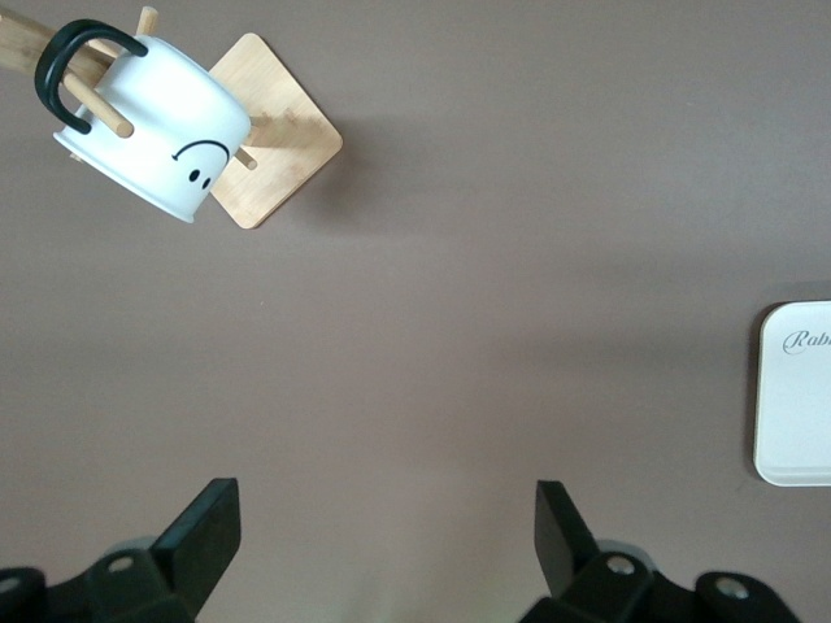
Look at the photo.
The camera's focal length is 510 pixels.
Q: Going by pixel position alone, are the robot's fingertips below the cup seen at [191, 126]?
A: Yes.
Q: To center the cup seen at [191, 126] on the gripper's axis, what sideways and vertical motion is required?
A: Shift 13.3 cm to the left and 16.8 cm up.
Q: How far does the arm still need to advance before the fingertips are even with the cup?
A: Around 16.4 cm to go.
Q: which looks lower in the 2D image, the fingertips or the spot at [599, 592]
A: In the 2D image, the spot at [599, 592] appears lower than the fingertips.
